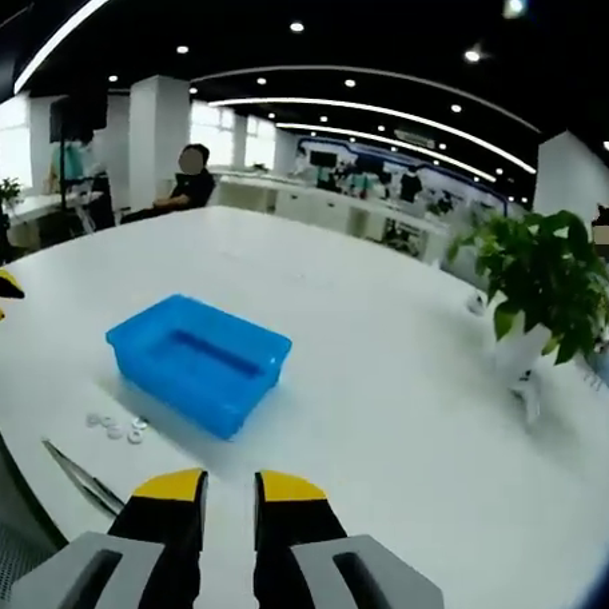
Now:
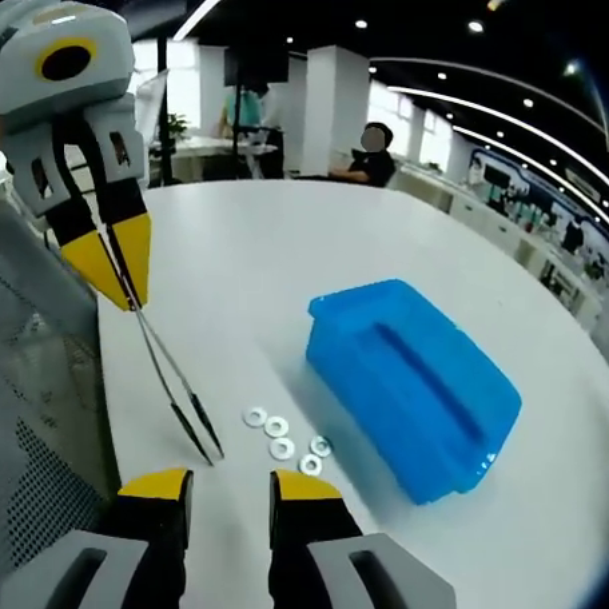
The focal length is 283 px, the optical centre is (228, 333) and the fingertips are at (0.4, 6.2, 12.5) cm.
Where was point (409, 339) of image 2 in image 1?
[198, 334]
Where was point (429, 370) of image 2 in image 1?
[217, 349]
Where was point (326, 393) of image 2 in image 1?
[138, 390]
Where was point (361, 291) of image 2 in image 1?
[145, 314]
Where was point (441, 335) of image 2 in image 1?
[217, 323]
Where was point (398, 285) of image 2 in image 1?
[177, 299]
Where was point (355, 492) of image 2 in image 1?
[181, 447]
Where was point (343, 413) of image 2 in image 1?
[153, 399]
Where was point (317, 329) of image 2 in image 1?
[118, 352]
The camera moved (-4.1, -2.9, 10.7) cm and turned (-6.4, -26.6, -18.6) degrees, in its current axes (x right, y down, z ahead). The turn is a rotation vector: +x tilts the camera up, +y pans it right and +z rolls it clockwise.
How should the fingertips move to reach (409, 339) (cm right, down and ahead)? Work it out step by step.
Match in image 1: (198, 334)
Lens distortion: too large to triangulate
Depth ≈ 23.0 cm
Right of the camera ≈ 17.3 cm
Down from the camera ≈ 0.6 cm
Offset = (right, down, depth) - fingertips = (17.3, 0.6, 23.0) - (0.4, 6.2, 12.5) = (16.9, -5.6, 10.5) cm
Between the fingers? no
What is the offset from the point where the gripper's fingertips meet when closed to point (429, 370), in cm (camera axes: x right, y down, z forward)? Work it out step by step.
Match in image 1: (217, 349)
Lens distortion: too large to triangulate
Depth ≈ 21.0 cm
Right of the camera ≈ 18.4 cm
Down from the camera ≈ 3.4 cm
Offset = (right, down, depth) - fingertips = (18.4, 3.4, 21.0) - (0.4, 6.2, 12.5) = (18.0, -2.8, 8.5) cm
Between the fingers? no
